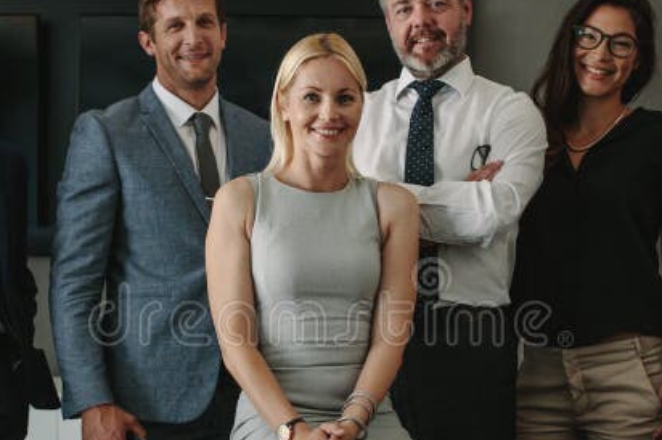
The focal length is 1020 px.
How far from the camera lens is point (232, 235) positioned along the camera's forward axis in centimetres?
178

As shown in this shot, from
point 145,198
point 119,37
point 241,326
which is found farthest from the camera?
point 119,37

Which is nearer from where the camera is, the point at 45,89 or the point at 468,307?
the point at 468,307

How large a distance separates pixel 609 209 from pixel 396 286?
58cm

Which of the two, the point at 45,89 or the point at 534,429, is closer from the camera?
the point at 534,429

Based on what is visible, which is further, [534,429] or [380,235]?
[534,429]

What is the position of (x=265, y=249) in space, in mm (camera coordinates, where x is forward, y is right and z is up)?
(1765, -112, -52)

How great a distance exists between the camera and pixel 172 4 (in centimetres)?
218

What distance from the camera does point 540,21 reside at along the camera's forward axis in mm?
3606

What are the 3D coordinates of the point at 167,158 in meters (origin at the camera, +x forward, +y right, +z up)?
(2.14, -0.34, 0.13)

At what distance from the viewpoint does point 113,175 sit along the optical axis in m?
2.11

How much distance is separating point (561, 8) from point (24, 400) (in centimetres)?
234

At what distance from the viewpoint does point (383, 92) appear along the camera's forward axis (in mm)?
2196

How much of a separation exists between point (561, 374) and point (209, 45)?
103 centimetres

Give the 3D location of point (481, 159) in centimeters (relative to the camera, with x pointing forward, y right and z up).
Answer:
(208, 30, 12)

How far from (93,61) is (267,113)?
63cm

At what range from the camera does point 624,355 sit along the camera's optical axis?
2115 millimetres

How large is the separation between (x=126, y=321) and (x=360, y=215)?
59 centimetres

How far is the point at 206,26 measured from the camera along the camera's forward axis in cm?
221

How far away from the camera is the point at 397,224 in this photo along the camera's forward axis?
6.02ft

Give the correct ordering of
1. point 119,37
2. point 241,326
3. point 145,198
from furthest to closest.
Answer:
point 119,37 → point 145,198 → point 241,326

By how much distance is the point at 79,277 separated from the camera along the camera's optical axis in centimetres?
207

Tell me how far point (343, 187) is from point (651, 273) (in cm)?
72
